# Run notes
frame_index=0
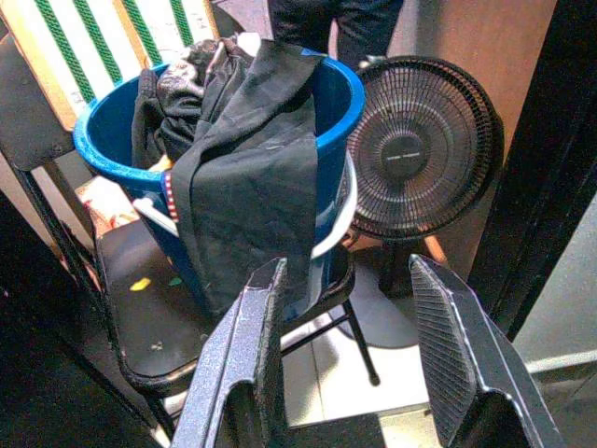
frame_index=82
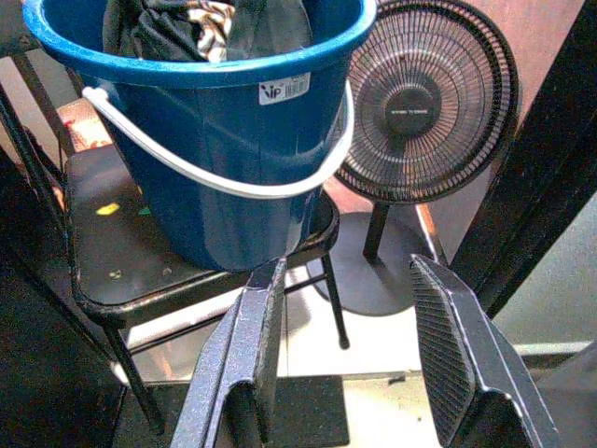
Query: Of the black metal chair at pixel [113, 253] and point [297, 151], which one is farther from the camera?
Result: The black metal chair at pixel [113, 253]
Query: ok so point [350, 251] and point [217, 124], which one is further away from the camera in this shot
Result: Point [350, 251]
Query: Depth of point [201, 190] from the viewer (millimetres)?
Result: 373 mm
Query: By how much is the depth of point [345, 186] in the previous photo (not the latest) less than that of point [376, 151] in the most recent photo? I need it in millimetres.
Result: 154 mm
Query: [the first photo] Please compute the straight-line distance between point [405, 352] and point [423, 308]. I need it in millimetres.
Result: 858 mm
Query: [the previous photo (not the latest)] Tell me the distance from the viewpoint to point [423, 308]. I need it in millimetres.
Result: 99 mm
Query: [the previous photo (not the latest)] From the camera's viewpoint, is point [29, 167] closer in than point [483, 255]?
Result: Yep
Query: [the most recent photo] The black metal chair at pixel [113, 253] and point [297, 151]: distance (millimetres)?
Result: 310 mm
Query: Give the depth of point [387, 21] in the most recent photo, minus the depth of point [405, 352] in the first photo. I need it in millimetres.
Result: -309 mm
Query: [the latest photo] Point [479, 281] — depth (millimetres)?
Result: 657 mm
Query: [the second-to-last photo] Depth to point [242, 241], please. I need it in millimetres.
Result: 365 mm
